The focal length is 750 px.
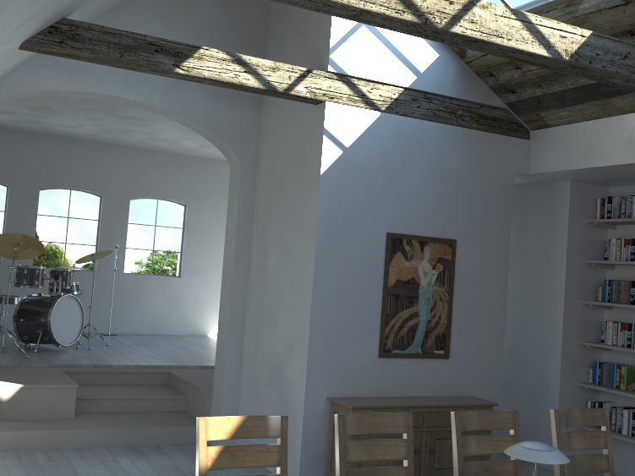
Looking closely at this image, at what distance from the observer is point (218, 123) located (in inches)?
274

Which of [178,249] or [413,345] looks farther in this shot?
[178,249]

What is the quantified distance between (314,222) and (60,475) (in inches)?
110

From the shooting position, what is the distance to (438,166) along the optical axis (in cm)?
660

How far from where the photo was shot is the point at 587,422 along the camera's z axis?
15.4 ft

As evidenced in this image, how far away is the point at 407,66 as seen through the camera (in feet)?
21.1

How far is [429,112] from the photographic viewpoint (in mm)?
6575

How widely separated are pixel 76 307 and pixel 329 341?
14.5ft

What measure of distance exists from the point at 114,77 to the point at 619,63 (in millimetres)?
4059

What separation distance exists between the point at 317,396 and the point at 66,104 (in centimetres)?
489

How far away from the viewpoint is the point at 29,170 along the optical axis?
36.1 ft

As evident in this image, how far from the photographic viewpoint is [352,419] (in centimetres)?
388

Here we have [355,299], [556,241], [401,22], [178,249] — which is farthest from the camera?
[178,249]

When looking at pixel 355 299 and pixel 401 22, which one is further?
pixel 355 299

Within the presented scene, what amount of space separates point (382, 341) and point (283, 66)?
7.87ft

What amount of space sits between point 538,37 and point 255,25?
11.1 feet

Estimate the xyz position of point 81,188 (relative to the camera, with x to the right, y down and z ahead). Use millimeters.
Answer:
(-3627, -767, 11364)

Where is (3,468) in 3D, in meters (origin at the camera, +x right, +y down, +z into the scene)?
(-2.45, 1.80, 5.77)

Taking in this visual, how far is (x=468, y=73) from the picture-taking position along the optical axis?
22.2ft

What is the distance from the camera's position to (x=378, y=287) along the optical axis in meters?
6.29

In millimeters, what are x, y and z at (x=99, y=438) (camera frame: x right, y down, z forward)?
(-1958, 1798, 6679)

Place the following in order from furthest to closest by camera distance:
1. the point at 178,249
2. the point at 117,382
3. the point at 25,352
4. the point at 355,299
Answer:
the point at 178,249, the point at 25,352, the point at 117,382, the point at 355,299

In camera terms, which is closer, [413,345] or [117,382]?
[413,345]
